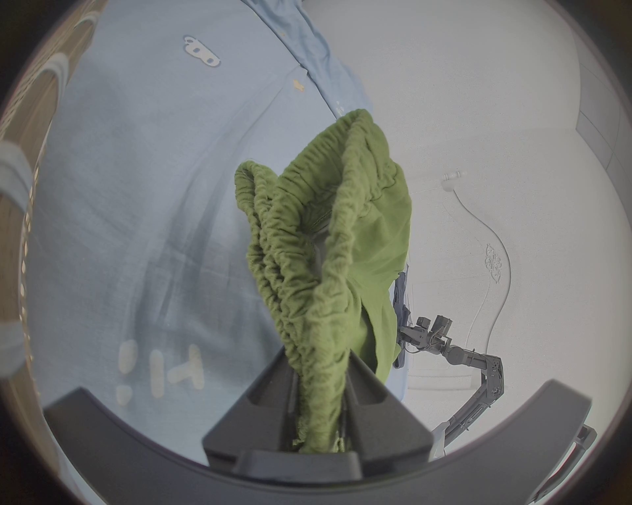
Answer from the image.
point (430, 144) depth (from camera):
128.6 cm
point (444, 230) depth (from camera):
92.9 cm
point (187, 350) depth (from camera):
7.1 cm
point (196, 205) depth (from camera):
8.9 cm
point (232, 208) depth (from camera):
11.1 cm
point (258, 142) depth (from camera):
13.9 cm
